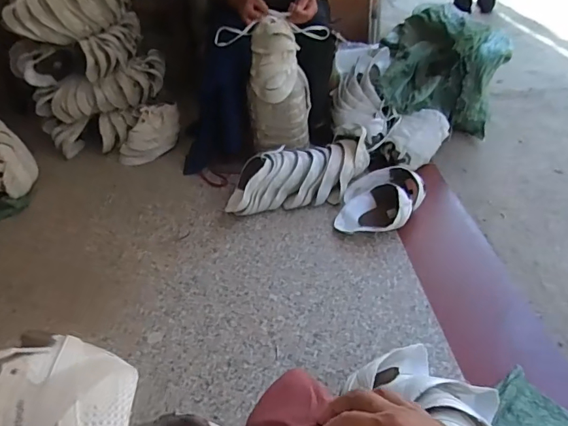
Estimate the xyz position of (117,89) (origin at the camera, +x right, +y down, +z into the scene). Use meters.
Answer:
(-0.607, -0.451, 1.669)

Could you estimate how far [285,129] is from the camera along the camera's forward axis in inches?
58.08

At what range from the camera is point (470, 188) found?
1488 millimetres

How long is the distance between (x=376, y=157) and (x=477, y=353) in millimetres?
666

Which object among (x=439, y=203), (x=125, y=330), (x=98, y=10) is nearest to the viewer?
(x=125, y=330)

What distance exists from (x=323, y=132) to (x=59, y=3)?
98.4 cm

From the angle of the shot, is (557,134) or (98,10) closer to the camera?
(98,10)

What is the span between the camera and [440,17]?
1651 millimetres

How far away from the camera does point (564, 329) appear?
1034mm

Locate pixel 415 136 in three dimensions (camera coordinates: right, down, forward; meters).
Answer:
(0.428, -0.250, 1.494)

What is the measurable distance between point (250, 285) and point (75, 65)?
3.874ft

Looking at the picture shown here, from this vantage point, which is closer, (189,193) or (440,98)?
(189,193)

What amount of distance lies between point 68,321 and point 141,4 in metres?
1.860

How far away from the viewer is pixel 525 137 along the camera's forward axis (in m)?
1.795

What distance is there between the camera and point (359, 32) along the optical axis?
237.9 cm

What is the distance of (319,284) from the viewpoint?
113.5 centimetres

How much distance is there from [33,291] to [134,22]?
3.622 feet

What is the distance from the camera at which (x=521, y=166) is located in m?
1.627

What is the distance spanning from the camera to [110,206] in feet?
4.750

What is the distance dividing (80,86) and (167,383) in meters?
1.180

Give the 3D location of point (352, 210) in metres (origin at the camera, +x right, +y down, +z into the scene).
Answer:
(0.197, -0.008, 1.316)

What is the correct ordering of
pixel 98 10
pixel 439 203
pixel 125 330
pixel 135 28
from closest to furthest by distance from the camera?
pixel 125 330
pixel 439 203
pixel 98 10
pixel 135 28

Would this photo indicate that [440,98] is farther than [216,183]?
Yes
